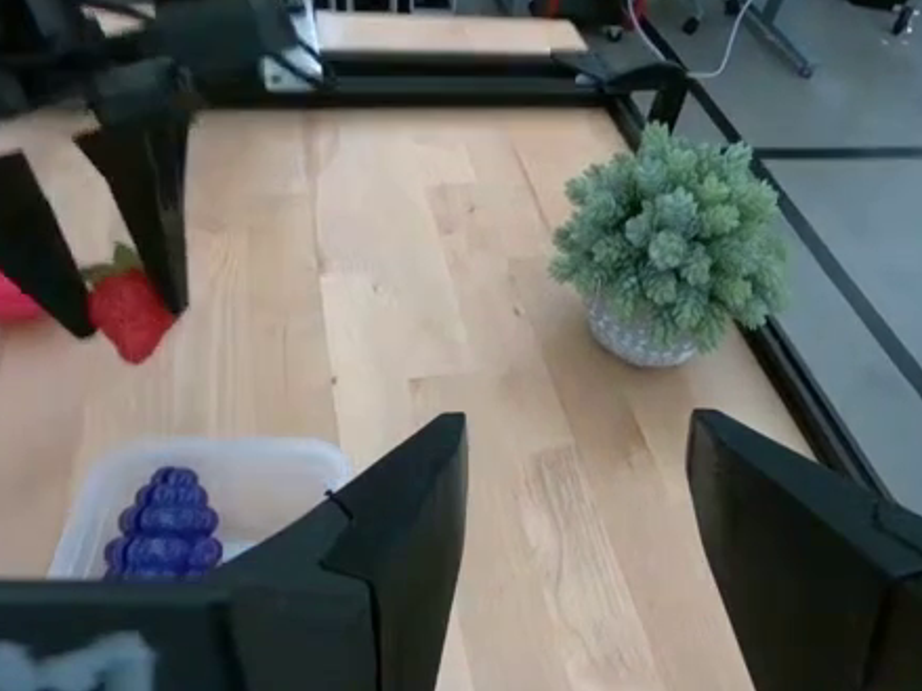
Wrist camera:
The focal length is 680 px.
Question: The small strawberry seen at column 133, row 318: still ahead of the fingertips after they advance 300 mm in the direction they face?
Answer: no

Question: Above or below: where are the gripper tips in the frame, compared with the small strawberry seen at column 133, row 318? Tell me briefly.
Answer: The gripper tips appear below the small strawberry seen at column 133, row 318 in the frame.

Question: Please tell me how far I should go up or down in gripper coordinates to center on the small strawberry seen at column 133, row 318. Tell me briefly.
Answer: It's 30 mm down.

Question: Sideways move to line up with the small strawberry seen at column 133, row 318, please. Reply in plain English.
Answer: For the small strawberry seen at column 133, row 318: 149 mm to the left.

